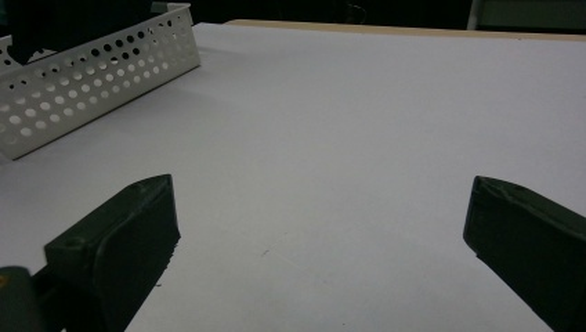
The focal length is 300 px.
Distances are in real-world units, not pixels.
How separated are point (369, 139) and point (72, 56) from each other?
1.090 ft

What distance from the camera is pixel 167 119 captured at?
1.121ft

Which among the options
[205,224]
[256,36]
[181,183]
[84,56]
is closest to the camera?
[205,224]

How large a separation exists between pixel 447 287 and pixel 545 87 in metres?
0.24

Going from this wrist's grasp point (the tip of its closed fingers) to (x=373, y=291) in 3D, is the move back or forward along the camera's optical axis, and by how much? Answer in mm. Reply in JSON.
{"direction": "forward", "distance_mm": 46}

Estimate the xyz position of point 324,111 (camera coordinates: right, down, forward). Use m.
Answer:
(0.032, -0.055, 0.304)

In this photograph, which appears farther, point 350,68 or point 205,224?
point 350,68

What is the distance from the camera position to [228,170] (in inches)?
10.04

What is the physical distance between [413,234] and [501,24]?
1.67 metres

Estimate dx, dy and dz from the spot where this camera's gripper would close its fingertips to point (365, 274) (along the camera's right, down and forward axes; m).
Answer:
(0.032, 0.054, 0.054)

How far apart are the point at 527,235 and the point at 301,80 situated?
0.32 m

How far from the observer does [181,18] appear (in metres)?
0.41

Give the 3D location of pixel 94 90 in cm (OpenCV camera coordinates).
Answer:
(-23.7, -9.0, 35.7)

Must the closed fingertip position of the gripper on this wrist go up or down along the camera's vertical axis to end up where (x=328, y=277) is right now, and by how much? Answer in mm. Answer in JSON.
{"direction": "down", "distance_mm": 56}

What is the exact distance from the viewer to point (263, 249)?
7.45 inches

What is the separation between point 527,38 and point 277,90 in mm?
337

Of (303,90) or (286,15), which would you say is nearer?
(303,90)

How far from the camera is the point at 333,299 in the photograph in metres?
0.16

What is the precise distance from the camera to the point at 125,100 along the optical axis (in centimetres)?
38.6

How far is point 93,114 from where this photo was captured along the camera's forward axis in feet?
1.19

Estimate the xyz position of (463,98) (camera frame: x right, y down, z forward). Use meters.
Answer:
(0.162, -0.063, 0.283)

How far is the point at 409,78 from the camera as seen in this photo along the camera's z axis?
1.082 ft

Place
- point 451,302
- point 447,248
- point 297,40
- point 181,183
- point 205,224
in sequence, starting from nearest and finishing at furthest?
point 451,302 → point 447,248 → point 205,224 → point 181,183 → point 297,40

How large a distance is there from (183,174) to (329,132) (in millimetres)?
135

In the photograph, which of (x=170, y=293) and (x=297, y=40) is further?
(x=297, y=40)

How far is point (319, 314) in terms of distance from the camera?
0.15m

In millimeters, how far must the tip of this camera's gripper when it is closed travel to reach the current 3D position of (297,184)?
117
